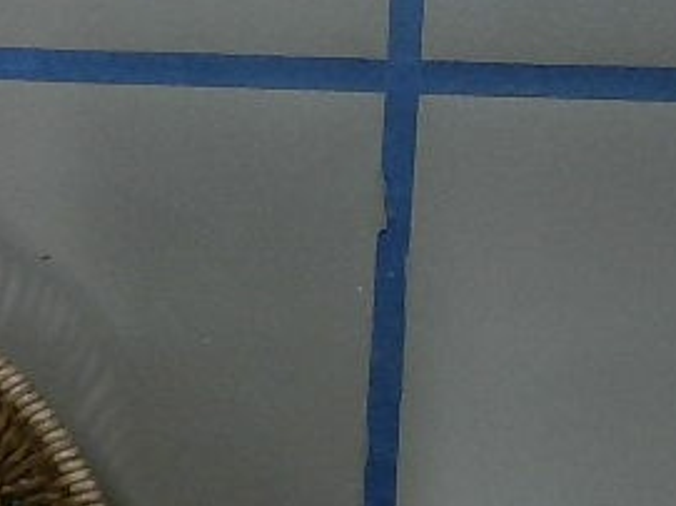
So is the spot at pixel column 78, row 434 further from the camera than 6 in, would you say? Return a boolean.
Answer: True
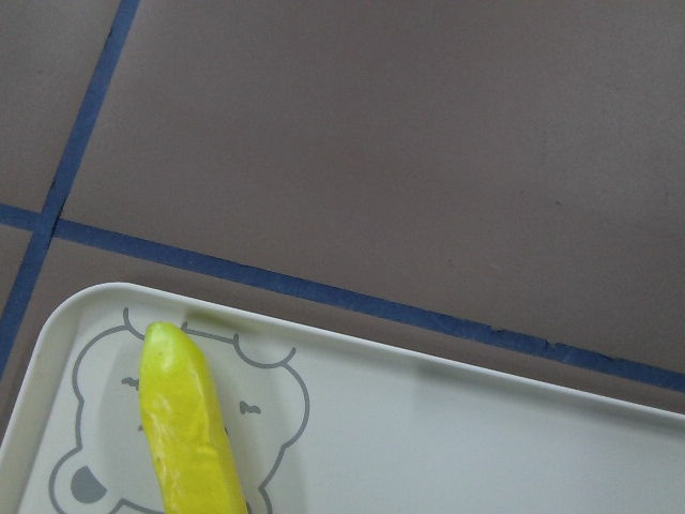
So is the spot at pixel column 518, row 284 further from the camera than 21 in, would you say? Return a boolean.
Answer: False
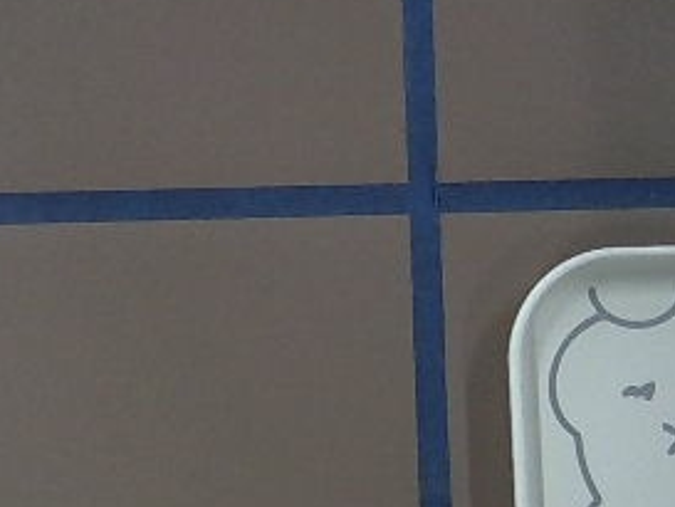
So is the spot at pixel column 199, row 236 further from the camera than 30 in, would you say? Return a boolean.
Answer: False
